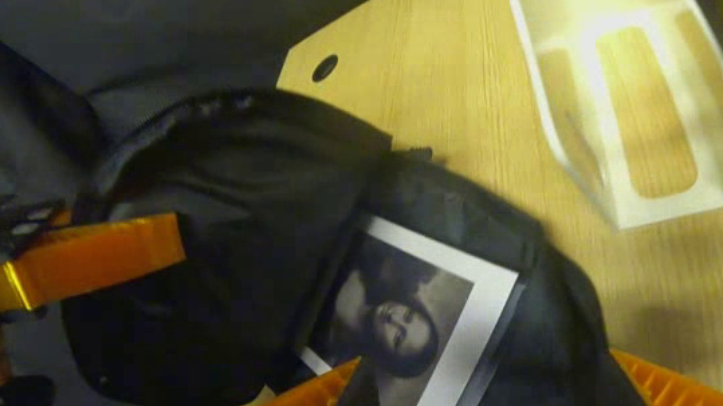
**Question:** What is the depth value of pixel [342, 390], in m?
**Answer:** 0.131 m

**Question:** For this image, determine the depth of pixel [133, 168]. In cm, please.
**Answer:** 17.4 cm

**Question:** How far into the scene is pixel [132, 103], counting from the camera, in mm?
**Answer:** 903 mm

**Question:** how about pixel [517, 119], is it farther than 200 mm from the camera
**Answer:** yes

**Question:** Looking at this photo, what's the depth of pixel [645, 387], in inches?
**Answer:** 3.8 in

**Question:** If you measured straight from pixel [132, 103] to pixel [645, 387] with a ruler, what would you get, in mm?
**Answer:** 1078 mm

